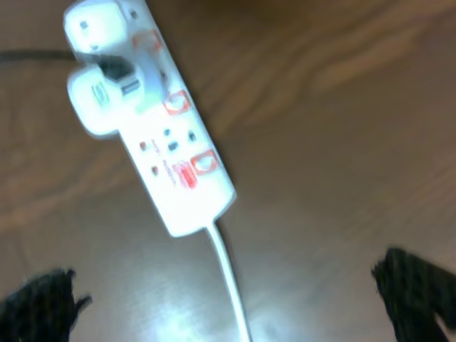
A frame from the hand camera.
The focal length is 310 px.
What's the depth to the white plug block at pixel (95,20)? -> approx. 9.7 inches
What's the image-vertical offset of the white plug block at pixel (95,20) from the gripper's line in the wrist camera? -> 3.1 inches up
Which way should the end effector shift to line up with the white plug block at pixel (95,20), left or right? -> left
